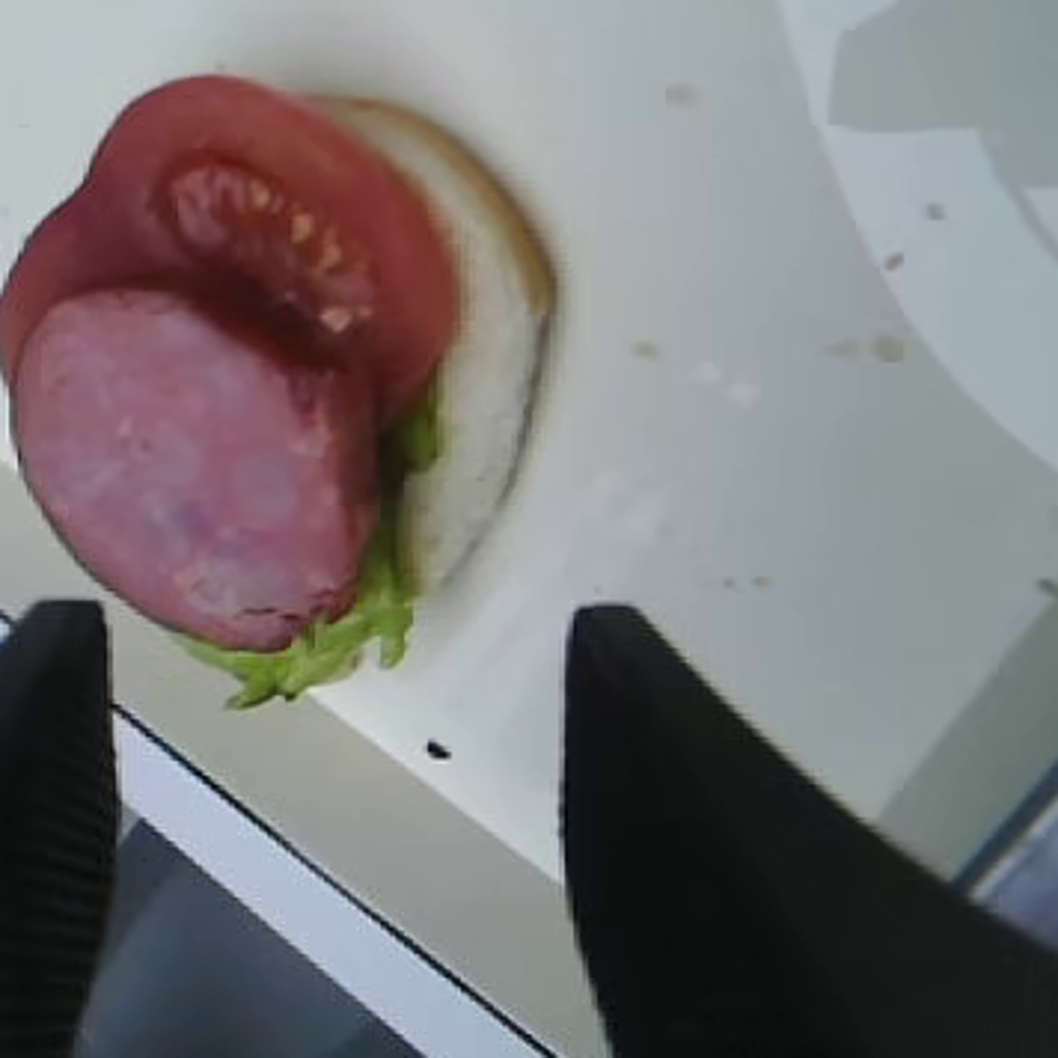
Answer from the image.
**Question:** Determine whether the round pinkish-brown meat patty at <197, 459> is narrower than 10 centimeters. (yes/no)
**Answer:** Yes.

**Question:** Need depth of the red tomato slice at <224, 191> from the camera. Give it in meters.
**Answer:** 0.215 meters.

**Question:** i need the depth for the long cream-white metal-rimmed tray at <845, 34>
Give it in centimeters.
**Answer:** 19.0 centimeters.

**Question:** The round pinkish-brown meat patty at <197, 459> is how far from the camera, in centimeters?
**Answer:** 22.3 centimeters.

